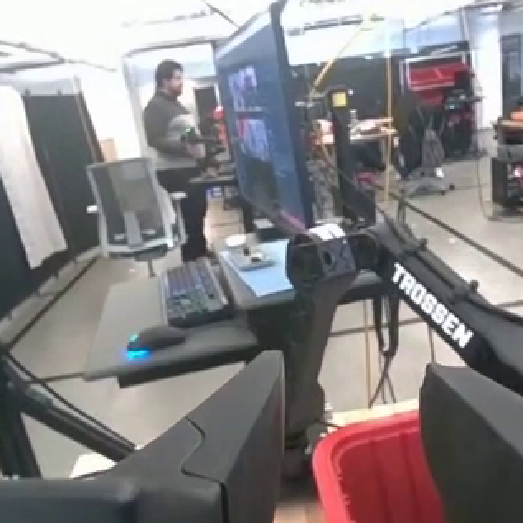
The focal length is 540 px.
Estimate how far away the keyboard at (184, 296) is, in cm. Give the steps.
Actual size ≈ 14.4 cm
Endpoints: (162, 303), (219, 287)
Size in pixels = sqrt((219 - 162)^2 + (303 - 287)^2) = 59 px
Depth = focal length * actual size / size in pixels = 540 * 14.4 / 59 = 131.8 cm
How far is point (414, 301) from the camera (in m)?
0.474
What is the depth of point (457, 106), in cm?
560.2
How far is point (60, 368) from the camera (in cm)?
317.6
